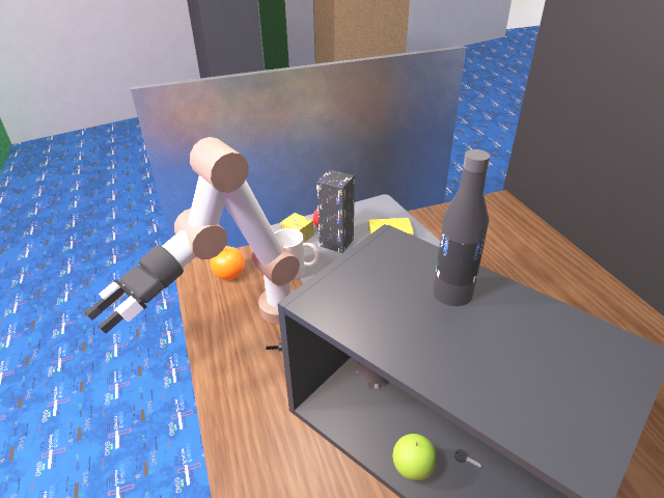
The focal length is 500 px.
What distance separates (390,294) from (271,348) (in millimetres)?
362

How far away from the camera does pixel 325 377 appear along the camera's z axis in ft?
3.080

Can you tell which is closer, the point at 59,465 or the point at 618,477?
the point at 618,477

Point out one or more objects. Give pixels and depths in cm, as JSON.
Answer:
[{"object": "bottle", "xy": [463, 234], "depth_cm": 66.0}, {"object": "box", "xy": [300, 225], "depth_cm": 129.3}]

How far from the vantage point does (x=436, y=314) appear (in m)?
0.724

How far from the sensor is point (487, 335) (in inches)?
27.18

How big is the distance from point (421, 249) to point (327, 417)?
340 mm

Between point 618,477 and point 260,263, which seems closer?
point 618,477

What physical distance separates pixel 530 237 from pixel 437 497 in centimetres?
78.5

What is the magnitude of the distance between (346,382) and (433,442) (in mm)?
191

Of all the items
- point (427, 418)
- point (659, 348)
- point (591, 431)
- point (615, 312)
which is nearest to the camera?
point (591, 431)

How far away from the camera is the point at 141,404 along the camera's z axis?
188.4 centimetres

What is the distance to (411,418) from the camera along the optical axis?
0.880 m

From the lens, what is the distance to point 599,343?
2.217 ft

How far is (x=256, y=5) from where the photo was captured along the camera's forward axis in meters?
2.427

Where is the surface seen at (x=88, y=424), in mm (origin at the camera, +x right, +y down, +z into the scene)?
(-885, 640, 1816)

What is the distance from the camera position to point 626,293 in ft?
3.770

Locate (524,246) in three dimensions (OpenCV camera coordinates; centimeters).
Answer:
(49.9, -0.7, 129.5)
